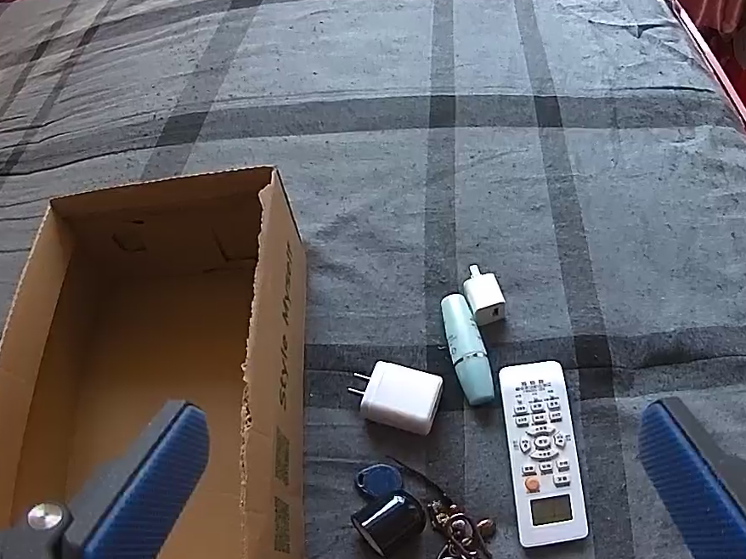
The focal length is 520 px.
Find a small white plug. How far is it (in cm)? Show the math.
Pixel: (485, 301)
Endpoints: (470, 267), (497, 321)
Size in the image = √((497 − 470)² + (321 − 267)²) = 60 px
Actual size ≈ 4.9 cm
Depth = focal length × actual size / size in the image = 520 × 4.9 / 60 = 42.5 cm
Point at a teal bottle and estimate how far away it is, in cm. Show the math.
Pixel: (466, 349)
Endpoints: (450, 294), (483, 405)
Size in the image = √((483 − 450)² + (405 − 294)²) = 116 px
Actual size ≈ 9.0 cm
Depth = focal length × actual size / size in the image = 520 × 9.0 / 116 = 40.3 cm
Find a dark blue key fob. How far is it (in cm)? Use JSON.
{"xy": [378, 480], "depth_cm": 34.0}
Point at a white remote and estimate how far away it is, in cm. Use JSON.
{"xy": [542, 454], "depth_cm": 33.3}
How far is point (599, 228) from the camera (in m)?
0.46
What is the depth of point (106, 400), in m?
0.37
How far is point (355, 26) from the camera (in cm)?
66.0
